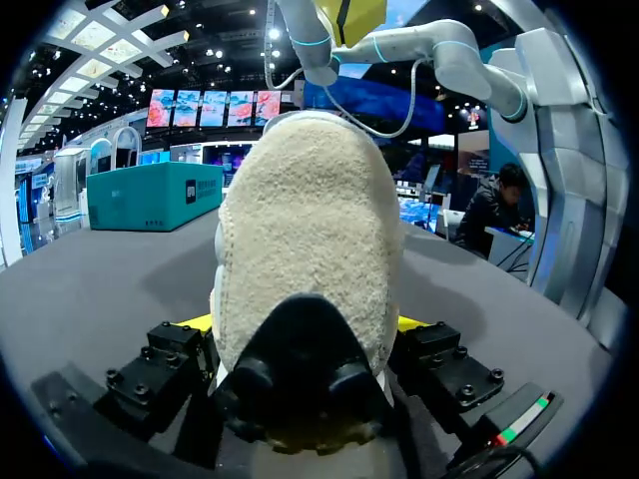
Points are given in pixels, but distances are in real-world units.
The distance from pixel x=224, y=87 to pixel x=157, y=171 is 5.8 m.
Relative to the camera, pixel x=191, y=264 sits at a depth of 0.2 m.
Subtracting the depth of pixel x=395, y=98 from that of pixel x=284, y=98 gives 2.3 m.
Out of pixel x=457, y=171 and pixel x=157, y=171, closest to the camera is pixel x=157, y=171.
The distance separating pixel x=395, y=98 and pixel x=284, y=98 is roughly 3.5 m.
The camera's distance to pixel x=224, y=87 is greater than its distance to pixel x=194, y=255 by 3.9 m.
